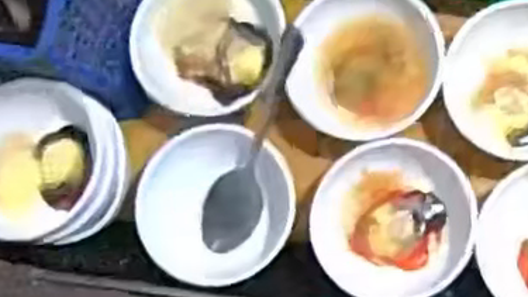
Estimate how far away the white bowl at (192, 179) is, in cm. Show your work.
Edges: (214, 123), (214, 288)
Actual size ≈ 10.1 cm
Size in pixels = 288 - 123 = 165 px
Focal length ≈ 930 px
Depth = focal length · actual size / size in pixels = 930 · 10.1 / 165 = 56.9 cm
